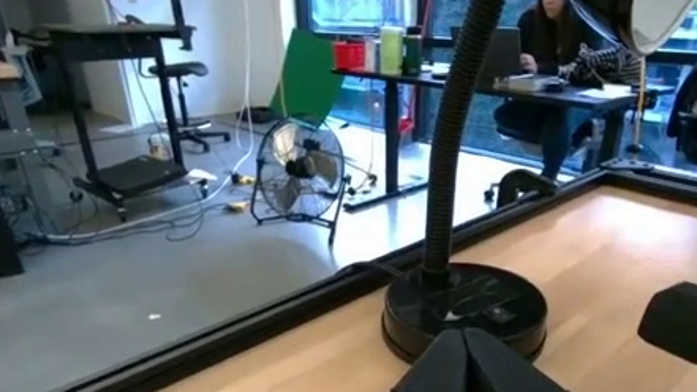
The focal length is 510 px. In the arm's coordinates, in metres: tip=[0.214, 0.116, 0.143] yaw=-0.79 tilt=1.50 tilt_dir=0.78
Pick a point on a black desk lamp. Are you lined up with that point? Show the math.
Black desk lamp: pixel (449, 296)
Going straight down, the gripper lands: below the image
Offset right in the image: about 0.029 m
Offset up in the image: about 0.256 m
Image right, in the arm's axes = (cos(yaw), sin(yaw)) = (cos(-0.79), sin(-0.79)) = (0.704, -0.710)
Image up, in the arm's axes = (-sin(yaw), cos(yaw)) = (0.710, 0.704)
Move = offset right * image right + offset up * image up = 0.029 * (0.704, -0.710) + 0.256 * (0.710, 0.704) = (0.202, 0.160) m
Goal = tip + move = (0.214, 0.116) + (0.202, 0.160) = (0.416, 0.276) m
Distance to move = sqrt(0.202^2 + 0.160^2) = 0.258 m
Lined up (within 0.02 m)? 0.258 >= 0.02, so no
